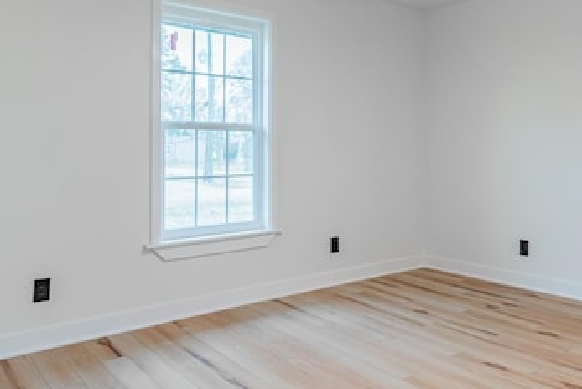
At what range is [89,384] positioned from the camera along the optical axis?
2.64m

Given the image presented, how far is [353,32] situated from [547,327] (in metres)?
2.71

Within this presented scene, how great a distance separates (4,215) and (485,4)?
12.2ft

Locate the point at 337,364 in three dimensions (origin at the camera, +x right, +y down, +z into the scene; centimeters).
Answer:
(25, 86, 272)

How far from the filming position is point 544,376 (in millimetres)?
2415

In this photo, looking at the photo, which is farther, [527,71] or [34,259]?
[527,71]

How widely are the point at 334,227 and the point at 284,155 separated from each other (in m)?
0.76

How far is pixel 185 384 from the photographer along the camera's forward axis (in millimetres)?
2578

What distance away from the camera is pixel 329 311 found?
3.61 m

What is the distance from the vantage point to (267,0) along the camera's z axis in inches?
151

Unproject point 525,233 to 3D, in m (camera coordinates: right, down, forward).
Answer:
(1.86, 0.31, 3.96)

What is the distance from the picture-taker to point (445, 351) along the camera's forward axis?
2.80m

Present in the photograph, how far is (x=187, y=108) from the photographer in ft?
11.9

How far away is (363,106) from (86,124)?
84.7 inches

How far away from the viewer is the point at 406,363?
2.68 meters

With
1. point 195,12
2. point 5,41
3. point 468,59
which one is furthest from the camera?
point 468,59

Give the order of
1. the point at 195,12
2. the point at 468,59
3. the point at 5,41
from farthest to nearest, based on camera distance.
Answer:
the point at 468,59
the point at 195,12
the point at 5,41

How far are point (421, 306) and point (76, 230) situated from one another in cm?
223

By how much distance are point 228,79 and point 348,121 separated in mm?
1068

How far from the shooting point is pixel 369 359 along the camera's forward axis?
9.03ft

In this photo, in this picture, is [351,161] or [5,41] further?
[351,161]

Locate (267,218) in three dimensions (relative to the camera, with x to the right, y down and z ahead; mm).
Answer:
(-152, 172, 3959)

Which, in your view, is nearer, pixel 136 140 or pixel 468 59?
pixel 136 140
